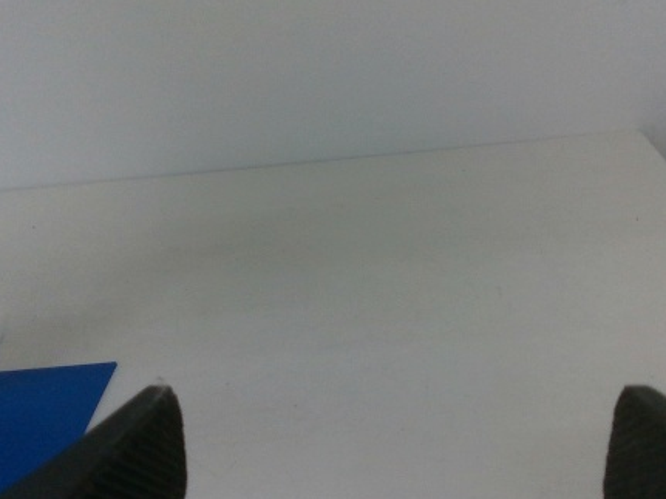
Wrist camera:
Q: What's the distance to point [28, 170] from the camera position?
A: 66.3cm
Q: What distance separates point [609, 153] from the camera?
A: 59.6cm
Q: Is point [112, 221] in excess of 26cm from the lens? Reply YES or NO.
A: YES
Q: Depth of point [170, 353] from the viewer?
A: 41.5cm
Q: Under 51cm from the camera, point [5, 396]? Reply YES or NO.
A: YES
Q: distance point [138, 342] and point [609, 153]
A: 41.7cm
